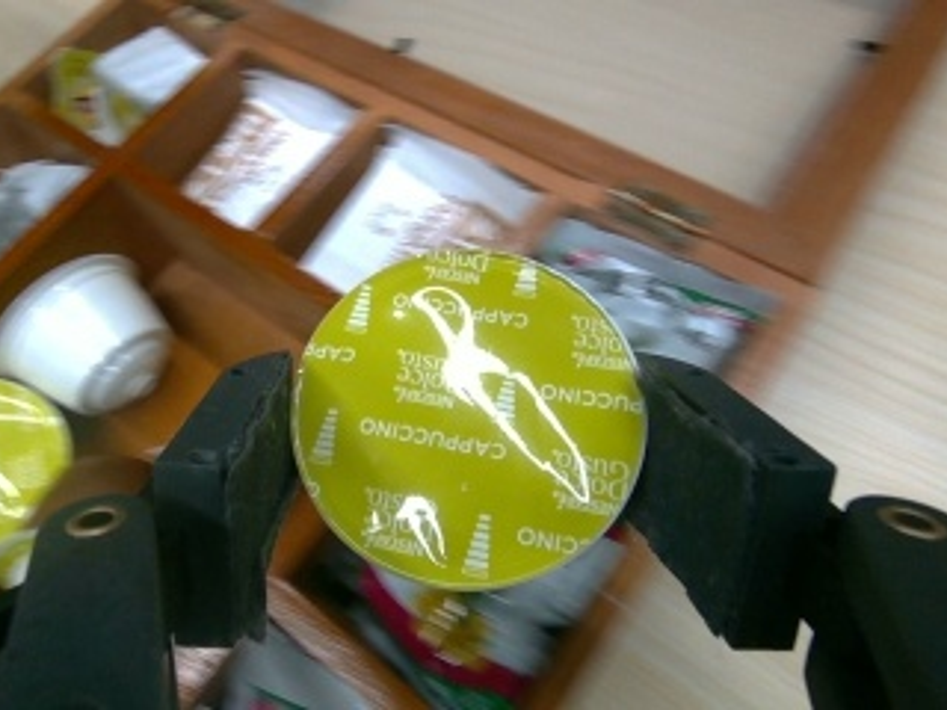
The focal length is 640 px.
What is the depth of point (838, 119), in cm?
18.7
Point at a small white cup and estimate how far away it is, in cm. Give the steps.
Location: (81, 332)
Opposite edges: (55, 399), (118, 258)
Size in the image = √((118 − 55)² + (399 − 258)²) = 154 px
Real size ≈ 4.7 cm
Distance from the camera = focal length × real size / size in the image = 640 × 4.7 / 154 = 19.5 cm
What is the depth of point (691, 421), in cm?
8.0
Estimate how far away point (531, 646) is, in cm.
13.6
